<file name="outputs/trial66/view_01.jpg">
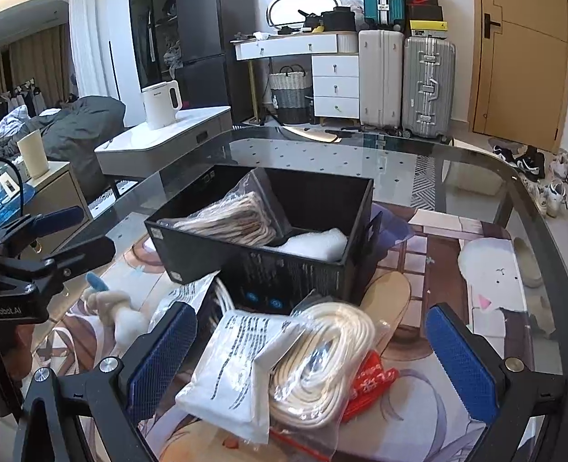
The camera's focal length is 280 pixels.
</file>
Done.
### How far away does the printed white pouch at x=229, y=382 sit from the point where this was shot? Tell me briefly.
136 millimeters, roughly.

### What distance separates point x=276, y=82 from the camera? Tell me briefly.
About 1993 millimeters.

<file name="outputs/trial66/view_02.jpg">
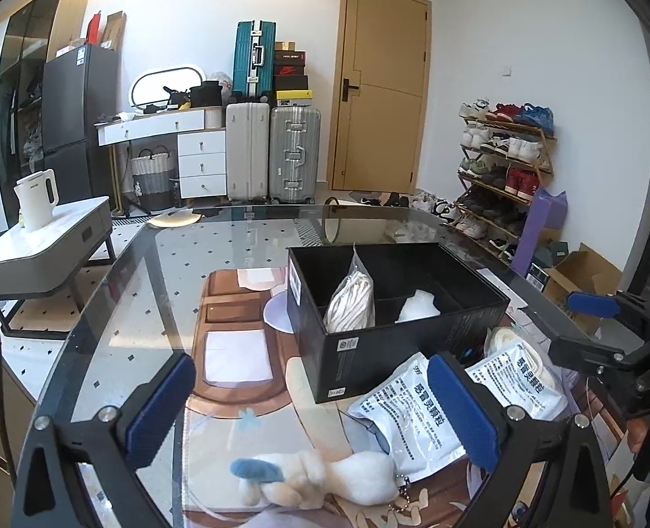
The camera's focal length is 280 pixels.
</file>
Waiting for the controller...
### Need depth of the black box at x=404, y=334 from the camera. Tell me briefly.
Roughly 174 millimeters.

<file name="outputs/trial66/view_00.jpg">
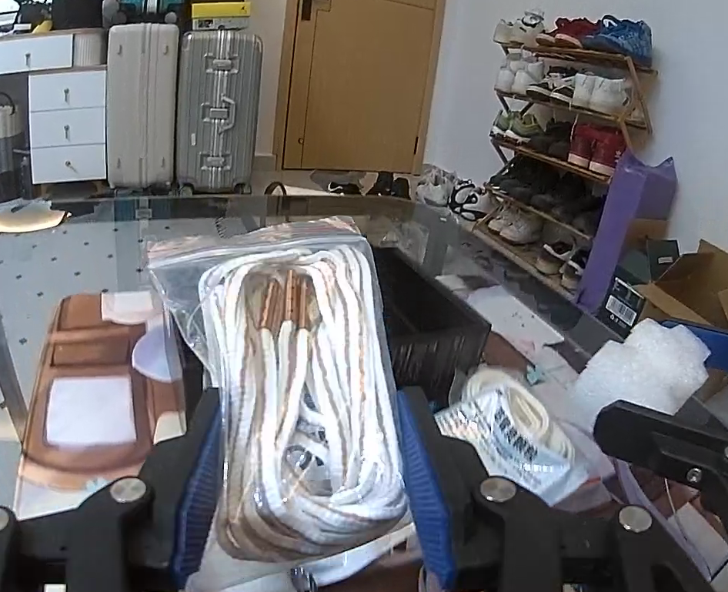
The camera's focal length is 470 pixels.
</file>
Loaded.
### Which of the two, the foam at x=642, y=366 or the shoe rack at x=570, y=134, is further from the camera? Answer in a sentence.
I think the shoe rack.

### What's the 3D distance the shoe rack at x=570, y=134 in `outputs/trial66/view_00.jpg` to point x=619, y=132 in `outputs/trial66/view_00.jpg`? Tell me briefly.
~249 millimeters

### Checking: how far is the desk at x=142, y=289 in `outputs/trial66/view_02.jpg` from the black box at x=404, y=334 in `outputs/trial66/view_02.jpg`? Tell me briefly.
About 306 millimeters apart.

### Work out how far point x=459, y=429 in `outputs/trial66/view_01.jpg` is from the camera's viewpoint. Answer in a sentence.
Its depth is about 121 millimeters.

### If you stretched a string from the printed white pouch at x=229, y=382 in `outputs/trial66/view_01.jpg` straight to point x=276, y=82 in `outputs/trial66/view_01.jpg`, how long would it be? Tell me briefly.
2239 millimeters

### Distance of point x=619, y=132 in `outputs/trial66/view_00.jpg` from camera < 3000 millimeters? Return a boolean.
true

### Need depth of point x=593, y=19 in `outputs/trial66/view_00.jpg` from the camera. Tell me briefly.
Close to 1540 millimeters.

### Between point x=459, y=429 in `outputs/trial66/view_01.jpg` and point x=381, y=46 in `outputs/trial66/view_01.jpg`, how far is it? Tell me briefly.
approx 1915 millimeters

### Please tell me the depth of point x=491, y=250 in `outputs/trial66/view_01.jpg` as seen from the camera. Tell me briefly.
Estimated at 245 millimeters.

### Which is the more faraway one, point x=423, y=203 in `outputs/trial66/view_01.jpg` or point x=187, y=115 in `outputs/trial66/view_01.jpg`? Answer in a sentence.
I think point x=187, y=115 in `outputs/trial66/view_01.jpg`.

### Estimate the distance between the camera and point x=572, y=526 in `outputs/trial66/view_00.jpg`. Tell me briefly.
Maybe 73 millimeters.

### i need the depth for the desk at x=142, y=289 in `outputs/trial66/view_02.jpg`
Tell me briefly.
292 millimeters.

